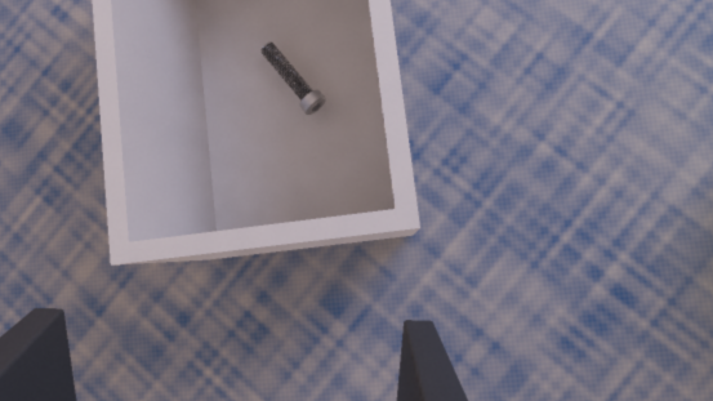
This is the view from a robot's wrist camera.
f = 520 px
| the spot at x=360, y=316 to the bin at x=241, y=120 straight line | 8.5cm. |
| the bin at x=241, y=120 camera depth | 19.6cm. |
| distance camera to the bolt at x=294, y=79 | 18.8cm. |
| the spot at x=360, y=316 distance from viewpoint | 18.9cm. |
| far object the spot at x=647, y=111 vs the spot at x=395, y=168 | The spot at x=647, y=111. |
